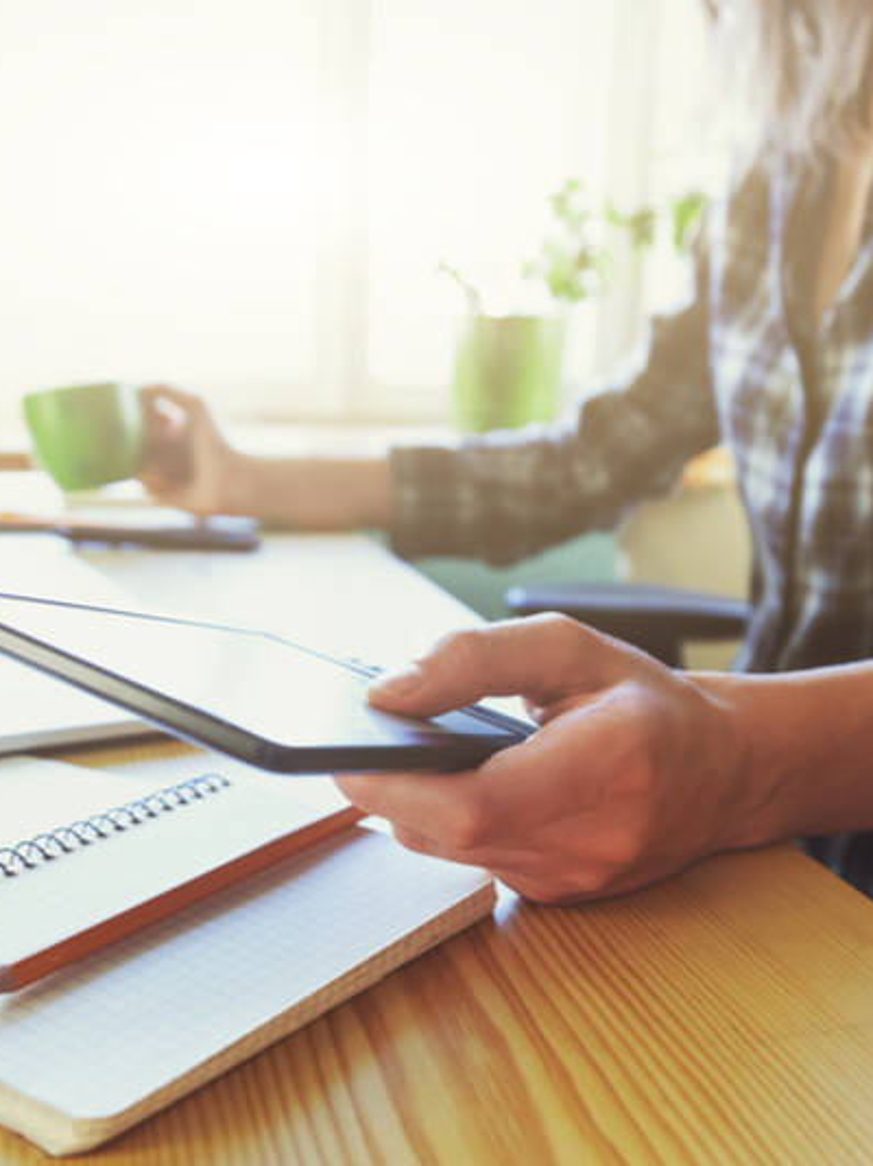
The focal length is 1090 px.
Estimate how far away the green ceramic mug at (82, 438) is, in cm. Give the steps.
Opposite edges: (24, 424), (144, 424)
True size: about 10.7 cm
Size in pixels = 144 - 24 = 120 px
Depth = focal length * true size / size in pixels = 1090 * 10.7 / 120 = 97.2 cm
